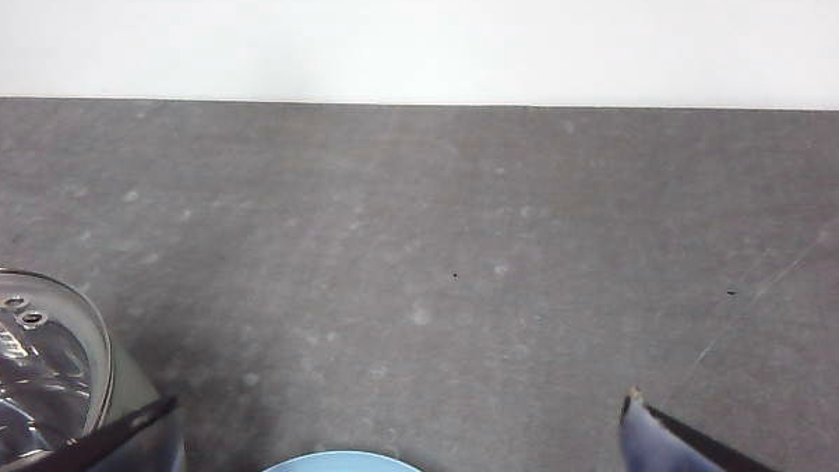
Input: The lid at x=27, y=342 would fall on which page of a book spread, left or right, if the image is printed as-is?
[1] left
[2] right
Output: [1] left
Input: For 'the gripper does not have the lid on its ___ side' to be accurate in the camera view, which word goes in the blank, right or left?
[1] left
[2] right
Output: [2] right
